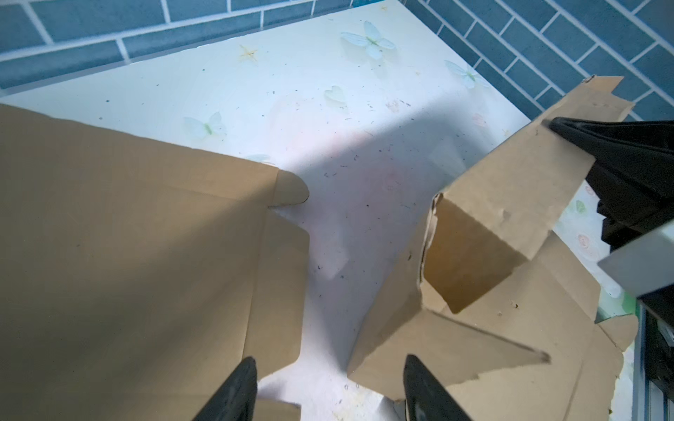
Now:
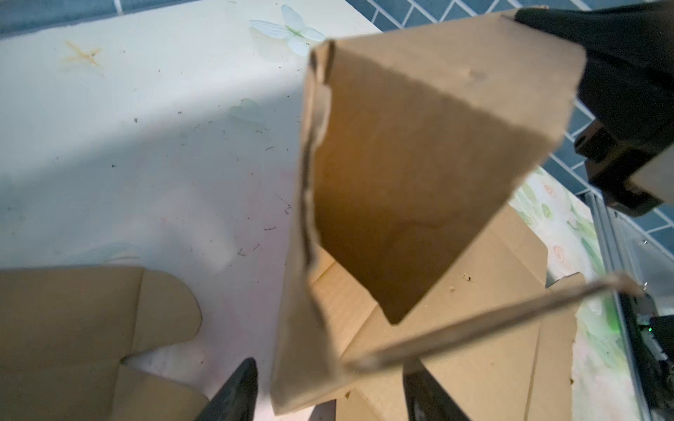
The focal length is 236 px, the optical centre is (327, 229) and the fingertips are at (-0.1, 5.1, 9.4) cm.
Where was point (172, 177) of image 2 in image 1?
[291, 126]
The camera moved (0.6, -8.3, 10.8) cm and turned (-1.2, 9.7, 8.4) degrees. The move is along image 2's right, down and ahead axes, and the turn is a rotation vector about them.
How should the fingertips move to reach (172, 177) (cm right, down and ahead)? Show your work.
Match in image 1: (291, 126)
Lens distortion: small
With the camera's turn undone = (291, 126) rotated by (1.2, -9.7, -8.4) degrees = (232, 125)
Shift in x = 232 - 172 = 60 px
Pixels from centre = 232 - 327 = -95 px
Depth = (focal length * move right - pixels from centre * move ahead) / shift = (236 * 0.6 - (-95) * 10.8) / 60 = (141.6 - (-1026)) / 60 = 1167.6 / 60 = 19.5 cm
Right of the camera: about -12.8 cm
Down from the camera: about -4.1 cm
Offset = (right, down, depth) - fingertips = (-12.8, -4.1, 19.5) - (-0.1, 5.1, 9.4) = (-12.7, -9.2, 10.1) cm
Is that point where the fingertips would close? no
